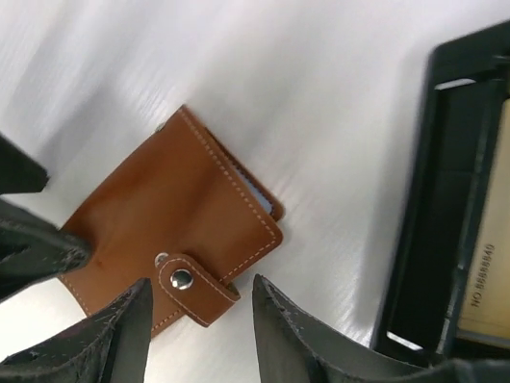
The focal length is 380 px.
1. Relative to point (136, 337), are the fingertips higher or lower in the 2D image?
In the 2D image, the fingertips appear higher than point (136, 337).
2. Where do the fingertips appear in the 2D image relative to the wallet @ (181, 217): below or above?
In the 2D image, the fingertips are below the wallet @ (181, 217).
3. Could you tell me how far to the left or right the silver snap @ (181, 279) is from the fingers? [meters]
Around 0.010 m to the left.
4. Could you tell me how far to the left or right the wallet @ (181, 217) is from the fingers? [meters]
Around 0.011 m to the left.
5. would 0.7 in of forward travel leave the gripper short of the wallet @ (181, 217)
yes
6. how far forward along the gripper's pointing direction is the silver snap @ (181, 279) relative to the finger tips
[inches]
That'd be 0.6 in.
